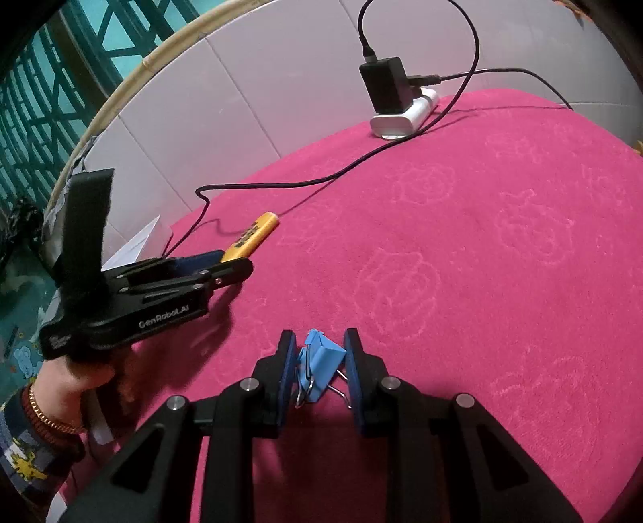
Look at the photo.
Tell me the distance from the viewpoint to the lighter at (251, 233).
roughly 22.0 cm

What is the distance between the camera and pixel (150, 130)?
roughly 28.8 cm

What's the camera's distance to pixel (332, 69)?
roughly 26.9 cm

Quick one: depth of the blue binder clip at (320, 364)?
roughly 10.9 cm

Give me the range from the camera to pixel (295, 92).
roughly 29.0 cm

